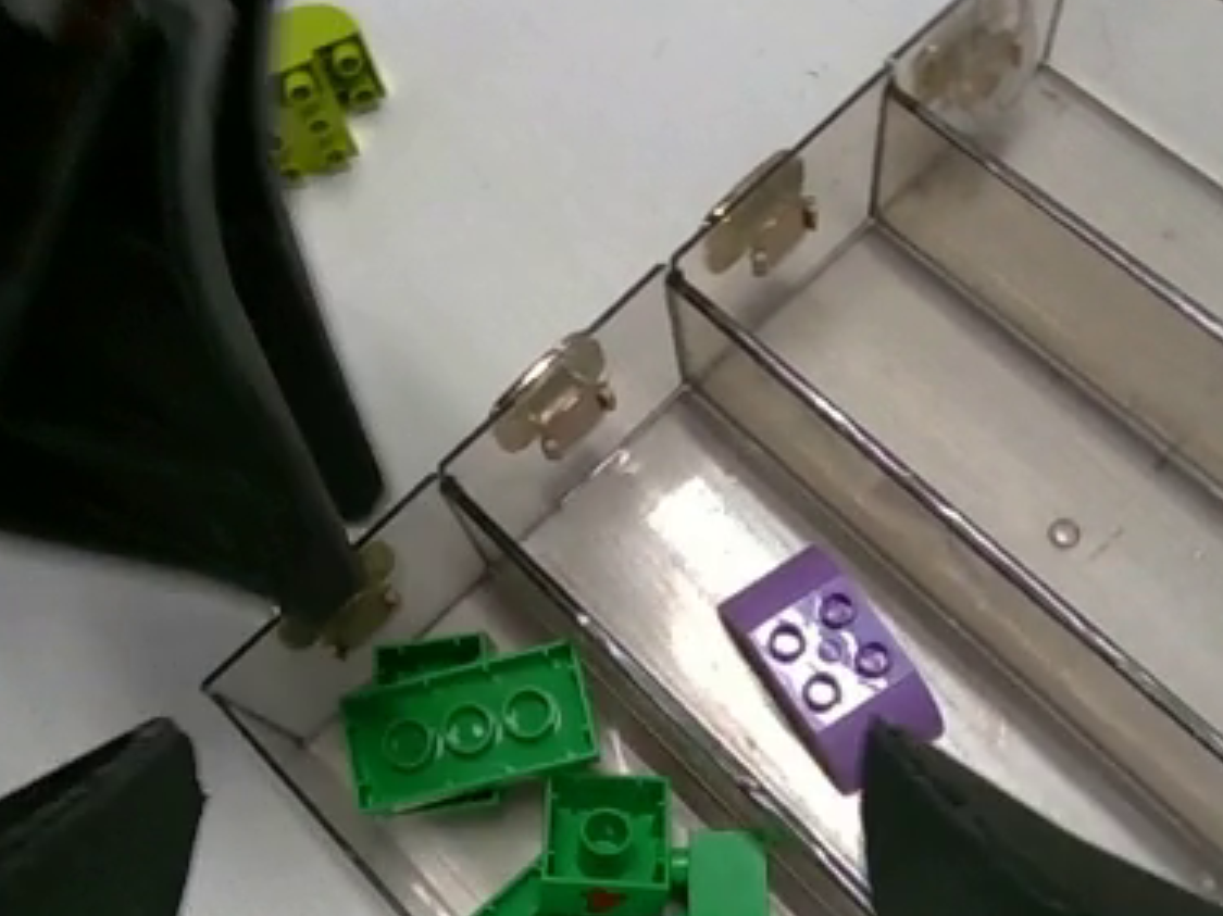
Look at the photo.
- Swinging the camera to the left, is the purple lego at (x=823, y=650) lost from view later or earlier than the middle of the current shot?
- earlier
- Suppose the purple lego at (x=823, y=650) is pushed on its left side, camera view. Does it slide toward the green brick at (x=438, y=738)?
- no
